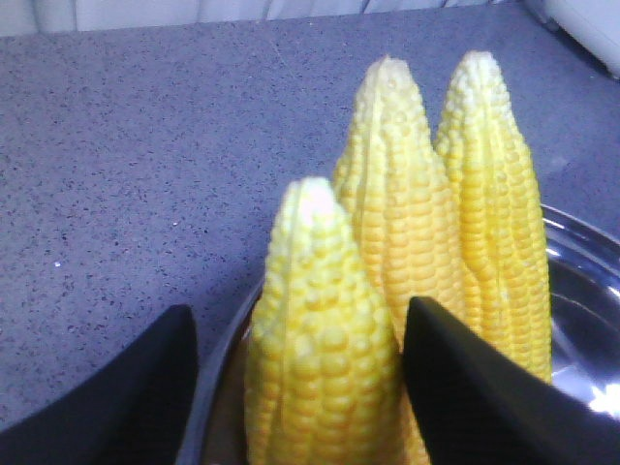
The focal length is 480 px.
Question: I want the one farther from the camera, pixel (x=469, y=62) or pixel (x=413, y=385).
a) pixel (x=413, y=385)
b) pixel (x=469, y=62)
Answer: b) pixel (x=469, y=62)

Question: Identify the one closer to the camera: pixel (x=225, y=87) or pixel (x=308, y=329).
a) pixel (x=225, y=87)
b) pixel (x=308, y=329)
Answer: b) pixel (x=308, y=329)

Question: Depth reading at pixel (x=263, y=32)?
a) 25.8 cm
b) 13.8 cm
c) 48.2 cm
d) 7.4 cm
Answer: c) 48.2 cm

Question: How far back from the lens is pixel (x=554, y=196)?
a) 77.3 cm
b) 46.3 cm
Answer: b) 46.3 cm

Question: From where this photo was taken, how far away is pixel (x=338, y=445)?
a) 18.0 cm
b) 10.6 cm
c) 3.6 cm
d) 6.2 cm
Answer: b) 10.6 cm

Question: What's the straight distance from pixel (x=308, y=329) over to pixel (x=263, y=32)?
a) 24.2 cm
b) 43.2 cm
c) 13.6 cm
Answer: b) 43.2 cm

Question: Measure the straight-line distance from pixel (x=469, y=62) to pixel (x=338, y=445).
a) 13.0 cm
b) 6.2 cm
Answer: a) 13.0 cm

